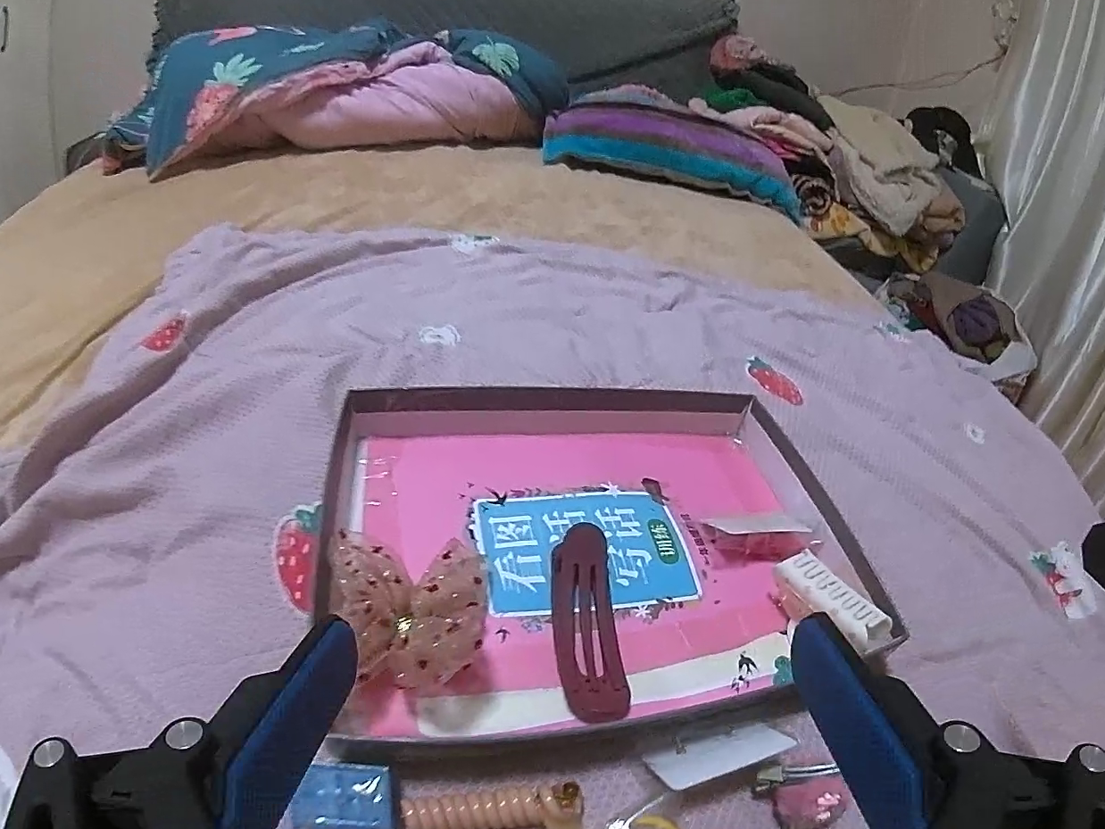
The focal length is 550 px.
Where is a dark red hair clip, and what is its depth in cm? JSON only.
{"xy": [587, 624], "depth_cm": 27.5}
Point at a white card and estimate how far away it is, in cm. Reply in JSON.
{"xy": [719, 753], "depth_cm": 22.6}
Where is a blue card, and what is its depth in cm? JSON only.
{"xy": [344, 802], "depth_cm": 17.3}
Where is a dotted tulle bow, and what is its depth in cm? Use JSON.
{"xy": [416, 606], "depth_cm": 23.9}
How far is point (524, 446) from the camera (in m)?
0.376
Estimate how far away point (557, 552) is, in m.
0.294
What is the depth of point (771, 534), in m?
0.325
